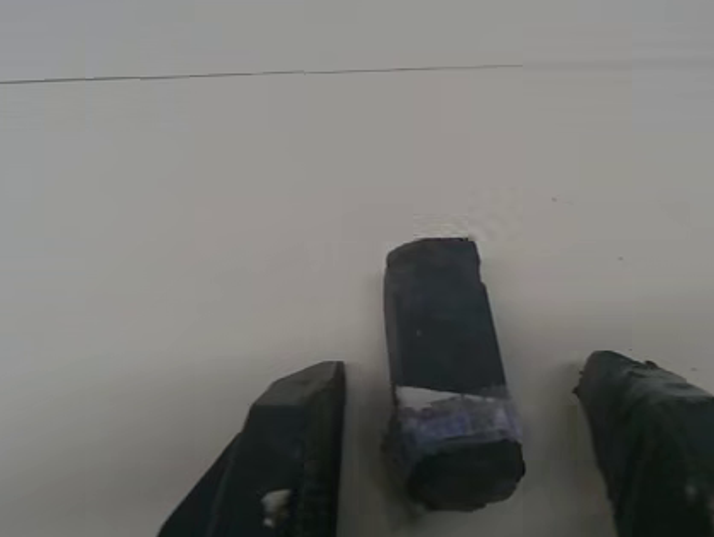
the short dark grey stub depth value	9.2 cm.
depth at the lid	Not in this picture.
